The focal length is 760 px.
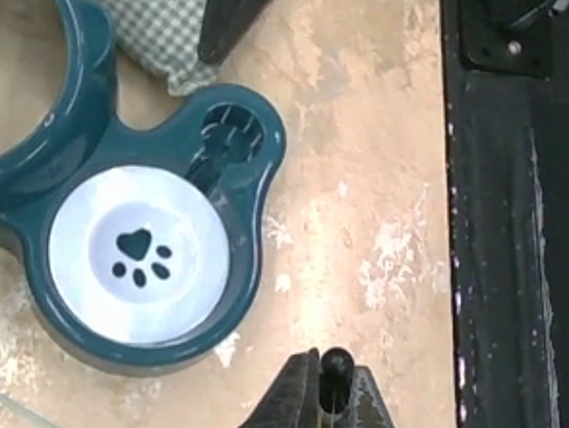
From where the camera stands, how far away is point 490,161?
0.49 metres

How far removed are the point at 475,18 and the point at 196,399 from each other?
1.020 ft

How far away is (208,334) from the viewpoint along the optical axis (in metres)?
0.38

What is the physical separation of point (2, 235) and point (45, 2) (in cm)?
14.2

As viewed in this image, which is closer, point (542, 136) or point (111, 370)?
point (111, 370)

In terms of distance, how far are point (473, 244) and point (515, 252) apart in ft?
0.10

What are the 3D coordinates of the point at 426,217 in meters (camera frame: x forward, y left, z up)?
(0.468, -0.090, -0.003)

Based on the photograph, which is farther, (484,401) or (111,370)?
(484,401)

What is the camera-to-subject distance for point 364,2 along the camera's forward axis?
501 mm

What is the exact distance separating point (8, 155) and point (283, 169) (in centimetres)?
15.7

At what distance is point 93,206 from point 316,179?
13.3 cm

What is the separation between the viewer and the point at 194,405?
1.311ft

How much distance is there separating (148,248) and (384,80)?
0.19 metres

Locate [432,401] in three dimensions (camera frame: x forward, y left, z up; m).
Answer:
(0.434, -0.088, -0.111)

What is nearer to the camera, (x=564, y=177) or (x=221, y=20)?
(x=221, y=20)

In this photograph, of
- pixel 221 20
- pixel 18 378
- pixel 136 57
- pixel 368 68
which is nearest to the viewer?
pixel 221 20

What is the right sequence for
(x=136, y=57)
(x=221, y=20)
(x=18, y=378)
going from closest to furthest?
1. (x=221, y=20)
2. (x=18, y=378)
3. (x=136, y=57)

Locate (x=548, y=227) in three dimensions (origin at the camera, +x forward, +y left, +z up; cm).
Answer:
(48.3, -17.5, -0.9)

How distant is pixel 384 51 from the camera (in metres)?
0.49

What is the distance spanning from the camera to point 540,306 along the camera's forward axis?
467 mm

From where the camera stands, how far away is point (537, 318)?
46.5cm

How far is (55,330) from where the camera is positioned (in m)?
0.36

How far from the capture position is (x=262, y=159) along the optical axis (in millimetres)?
407
